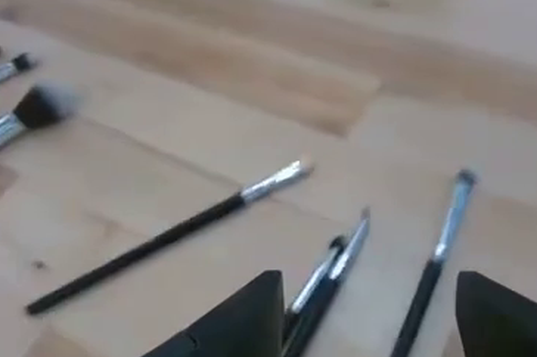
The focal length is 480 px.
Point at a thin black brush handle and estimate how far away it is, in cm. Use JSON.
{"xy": [232, 202], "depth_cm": 22.2}
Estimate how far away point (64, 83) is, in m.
0.28
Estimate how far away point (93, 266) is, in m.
0.22
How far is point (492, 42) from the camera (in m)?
0.26
